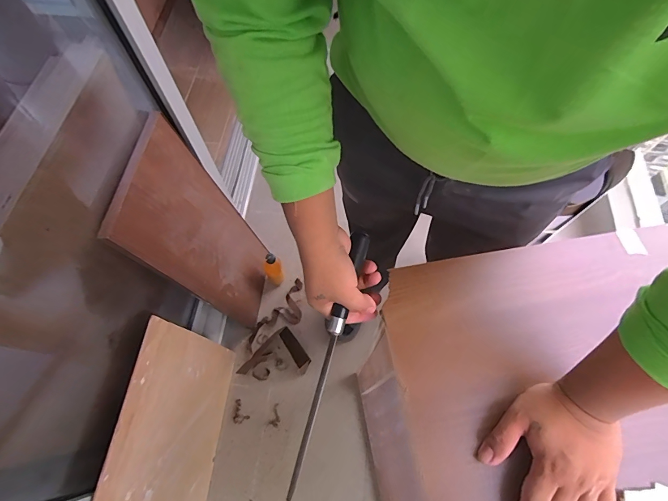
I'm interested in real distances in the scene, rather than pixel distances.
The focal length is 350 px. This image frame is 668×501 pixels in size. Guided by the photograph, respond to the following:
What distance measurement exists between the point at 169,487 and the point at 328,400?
0.449 m

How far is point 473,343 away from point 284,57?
0.363 metres

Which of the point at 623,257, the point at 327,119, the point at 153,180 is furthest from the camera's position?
the point at 153,180

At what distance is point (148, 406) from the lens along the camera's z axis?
679mm

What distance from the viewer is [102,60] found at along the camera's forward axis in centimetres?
52.3

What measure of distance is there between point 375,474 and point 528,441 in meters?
0.709

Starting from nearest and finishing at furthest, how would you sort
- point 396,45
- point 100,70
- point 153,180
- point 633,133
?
1. point 633,133
2. point 396,45
3. point 100,70
4. point 153,180

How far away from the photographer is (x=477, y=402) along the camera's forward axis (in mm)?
392

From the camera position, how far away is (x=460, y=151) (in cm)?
29.3

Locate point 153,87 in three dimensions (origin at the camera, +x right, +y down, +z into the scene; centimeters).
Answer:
(-31.9, -28.8, 62.6)

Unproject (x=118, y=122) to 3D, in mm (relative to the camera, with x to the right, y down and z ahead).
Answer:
(-361, -214, 594)

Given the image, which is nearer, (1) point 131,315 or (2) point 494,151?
(2) point 494,151

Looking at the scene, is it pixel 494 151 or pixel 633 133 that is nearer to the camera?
pixel 633 133

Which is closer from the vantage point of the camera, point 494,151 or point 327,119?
point 494,151

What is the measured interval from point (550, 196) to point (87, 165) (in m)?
0.674

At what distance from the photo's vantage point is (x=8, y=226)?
1.393ft

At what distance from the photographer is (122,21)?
0.530 metres

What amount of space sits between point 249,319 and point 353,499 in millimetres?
552

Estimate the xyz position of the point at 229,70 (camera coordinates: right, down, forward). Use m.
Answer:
(-0.089, -0.153, 0.301)

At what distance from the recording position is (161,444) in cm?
72.4

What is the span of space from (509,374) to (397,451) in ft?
2.125

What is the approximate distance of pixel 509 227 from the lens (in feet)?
1.796

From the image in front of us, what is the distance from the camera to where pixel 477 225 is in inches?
22.20
